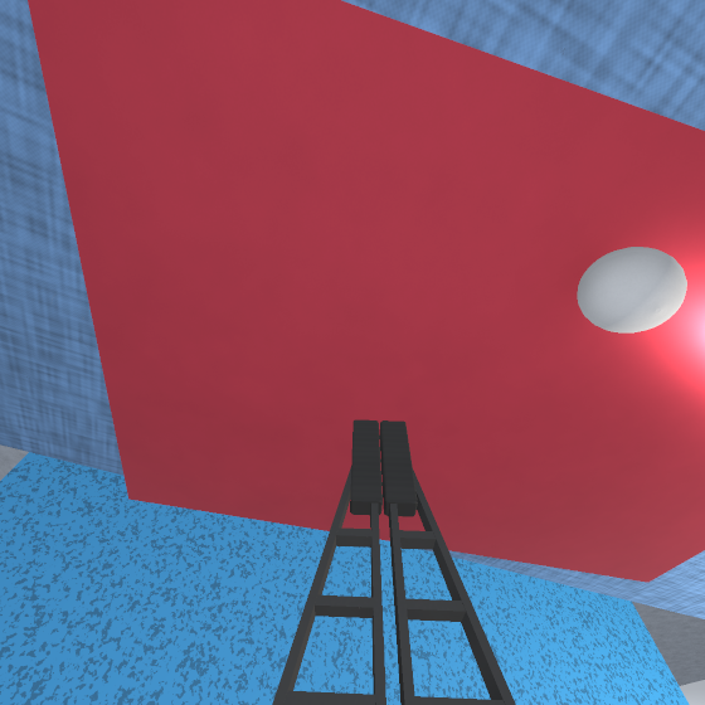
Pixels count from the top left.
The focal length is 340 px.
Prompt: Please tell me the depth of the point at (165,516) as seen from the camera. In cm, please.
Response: 47.1 centimetres

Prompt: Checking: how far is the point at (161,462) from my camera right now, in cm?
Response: 29.4 centimetres

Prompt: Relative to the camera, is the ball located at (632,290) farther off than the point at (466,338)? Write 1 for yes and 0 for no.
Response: 0

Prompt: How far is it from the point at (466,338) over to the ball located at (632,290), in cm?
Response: 8.4 centimetres

